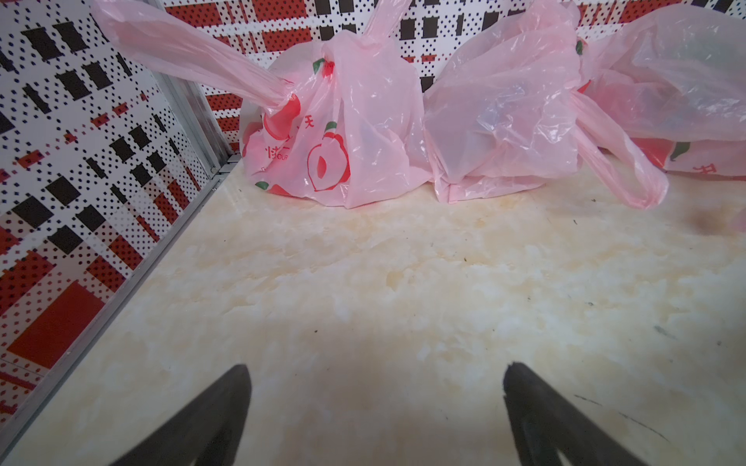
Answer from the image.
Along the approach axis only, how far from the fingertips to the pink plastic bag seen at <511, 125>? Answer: 183 millimetres
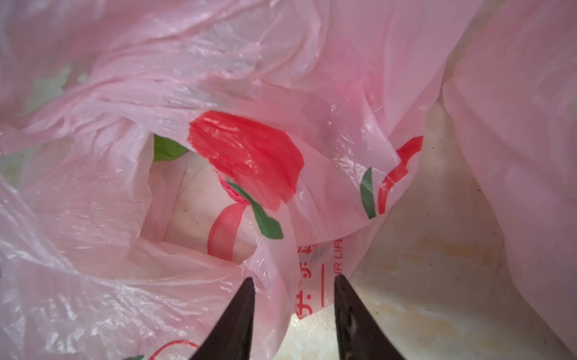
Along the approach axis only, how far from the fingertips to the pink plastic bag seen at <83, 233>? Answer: 21 millimetres
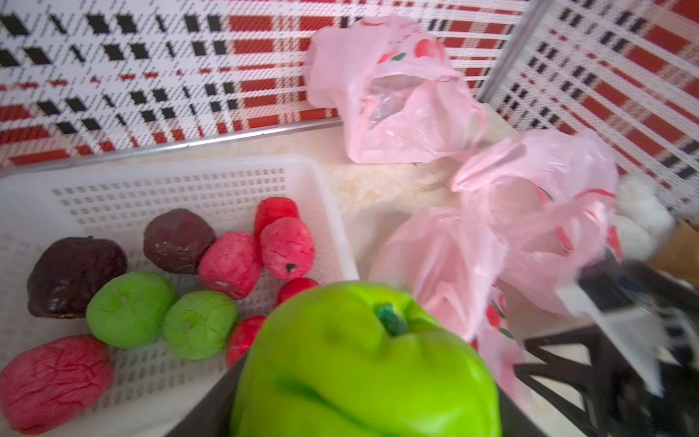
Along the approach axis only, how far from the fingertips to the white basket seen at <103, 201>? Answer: 204 millimetres
